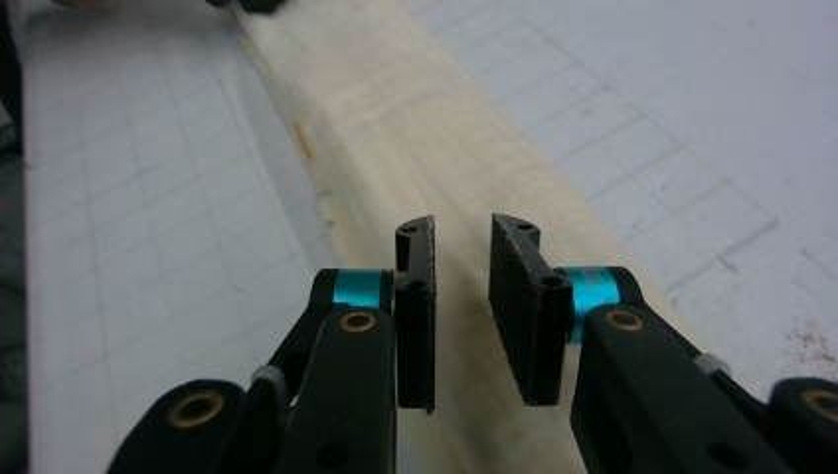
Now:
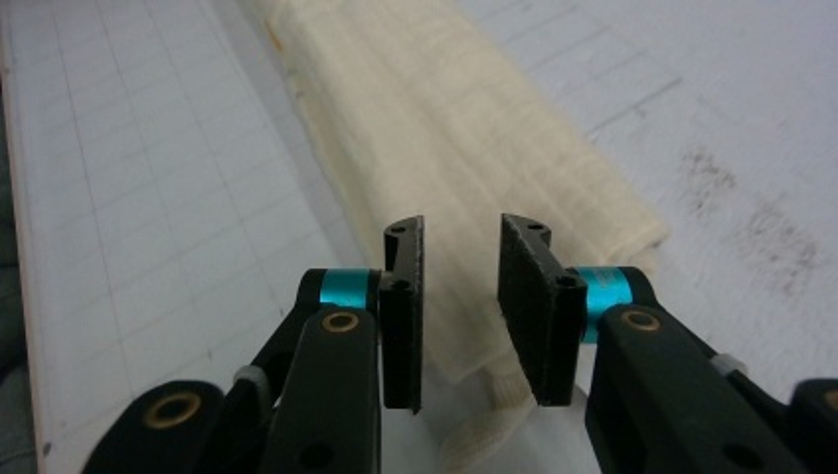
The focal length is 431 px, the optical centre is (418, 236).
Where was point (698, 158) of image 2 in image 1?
[808, 338]
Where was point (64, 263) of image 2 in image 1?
[70, 423]
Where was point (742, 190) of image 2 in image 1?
out of view
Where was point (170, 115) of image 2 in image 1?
[191, 233]
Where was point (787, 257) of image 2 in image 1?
out of view
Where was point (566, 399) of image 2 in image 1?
on the gripper
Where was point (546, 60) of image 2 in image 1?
[612, 185]
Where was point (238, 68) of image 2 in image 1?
[264, 176]
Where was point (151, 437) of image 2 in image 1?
on the gripper
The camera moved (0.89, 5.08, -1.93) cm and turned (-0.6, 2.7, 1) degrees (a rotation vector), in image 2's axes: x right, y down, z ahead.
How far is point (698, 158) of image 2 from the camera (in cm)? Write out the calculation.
Same point in image 1: (808, 338)
Lens distortion: small
Corrected for the turn = (808, 338) rotated by (0.6, -2.7, -1) degrees = (773, 323)
Disparity in y = 323 - 158 = 165 px
Pixels from centre = 323 - 236 = 87 px
Depth = (focal length · move down - pixels from centre · move ahead) / disparity = (431 · 5.08 - 87 · (-1.93)) / 165 = (2189.48 - (-167.91)) / 165 = 2357.39 / 165 = 14.3 cm
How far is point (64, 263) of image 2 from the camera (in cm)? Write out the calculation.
Same point in image 1: (70, 423)
Lens distortion: small
Corrected for the turn = (70, 423) rotated by (0.6, -2.7, -1) degrees = (40, 432)
Disparity in y = 432 - 263 = 169 px
Pixels from centre = 432 - 236 = 196 px
Depth = (focal length · move down - pixels from centre · move ahead) / disparity = (431 · 5.08 - 196 · (-1.93)) / 169 = (2189.48 - (-378.28)) / 169 = 2567.76 / 169 = 15.2 cm
